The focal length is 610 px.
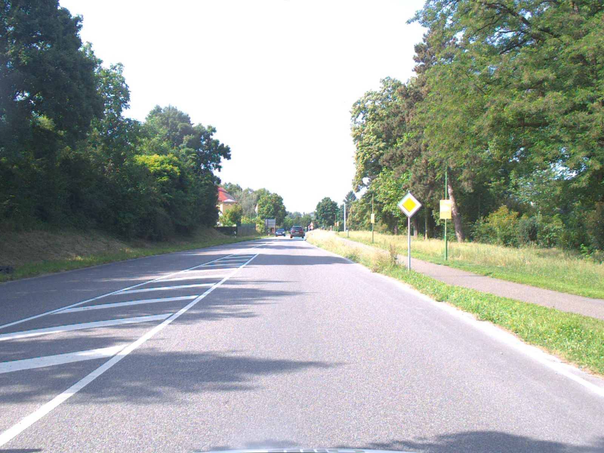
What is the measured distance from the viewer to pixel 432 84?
2321 cm

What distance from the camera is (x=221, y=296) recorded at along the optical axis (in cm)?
1377

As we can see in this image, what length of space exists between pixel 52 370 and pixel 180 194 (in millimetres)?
44145

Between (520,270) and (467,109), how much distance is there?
727 centimetres

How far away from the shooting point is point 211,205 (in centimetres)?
6921

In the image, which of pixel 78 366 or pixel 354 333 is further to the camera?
pixel 354 333

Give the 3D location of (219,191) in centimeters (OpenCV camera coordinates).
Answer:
(-903, -366, 6605)

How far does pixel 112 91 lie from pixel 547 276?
31.2 meters

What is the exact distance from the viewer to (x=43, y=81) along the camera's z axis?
24.6 m

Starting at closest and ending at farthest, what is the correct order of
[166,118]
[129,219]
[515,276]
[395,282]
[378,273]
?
1. [395,282]
2. [515,276]
3. [378,273]
4. [129,219]
5. [166,118]

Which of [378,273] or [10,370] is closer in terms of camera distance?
[10,370]

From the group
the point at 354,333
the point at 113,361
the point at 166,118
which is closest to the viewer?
the point at 113,361

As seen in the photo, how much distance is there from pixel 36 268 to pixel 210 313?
48.4 ft

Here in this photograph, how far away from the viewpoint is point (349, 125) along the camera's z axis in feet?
242

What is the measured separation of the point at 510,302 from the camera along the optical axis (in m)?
12.9

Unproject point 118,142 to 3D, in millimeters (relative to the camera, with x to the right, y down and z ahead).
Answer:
(-12177, -5321, 40079)

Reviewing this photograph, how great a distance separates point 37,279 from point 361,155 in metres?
53.3

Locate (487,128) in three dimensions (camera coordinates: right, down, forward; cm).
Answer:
(833, -420, 2770)

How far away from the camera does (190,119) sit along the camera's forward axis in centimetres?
6892

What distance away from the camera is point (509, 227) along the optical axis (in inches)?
1637

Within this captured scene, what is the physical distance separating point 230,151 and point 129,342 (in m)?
60.8

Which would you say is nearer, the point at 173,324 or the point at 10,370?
the point at 10,370

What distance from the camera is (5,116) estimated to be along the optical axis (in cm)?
2551
